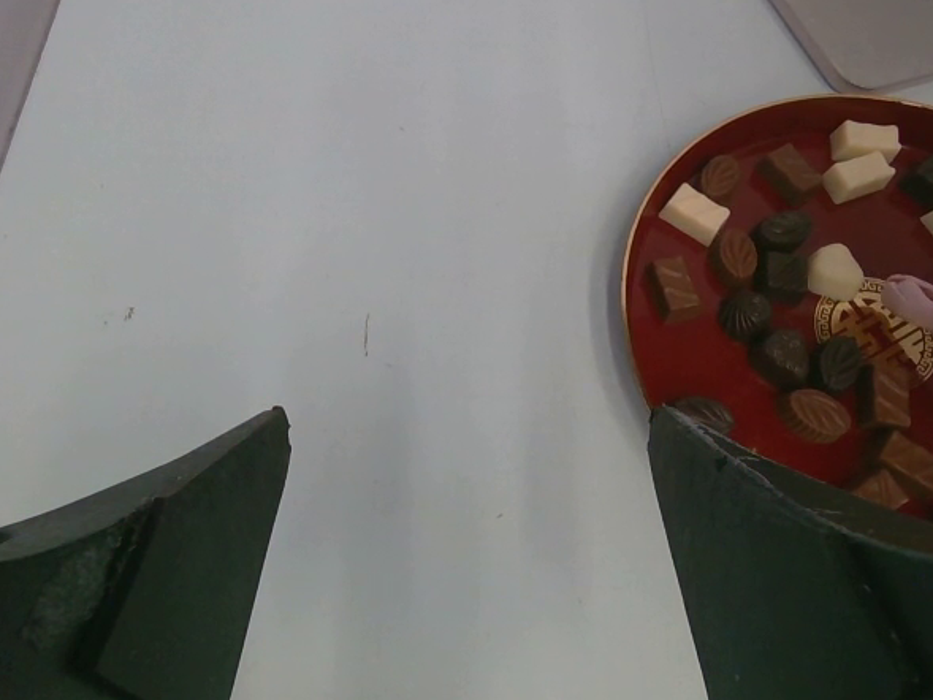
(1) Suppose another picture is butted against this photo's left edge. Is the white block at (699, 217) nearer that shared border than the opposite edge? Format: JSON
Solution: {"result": "no"}
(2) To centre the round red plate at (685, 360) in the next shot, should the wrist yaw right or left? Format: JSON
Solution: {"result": "right"}
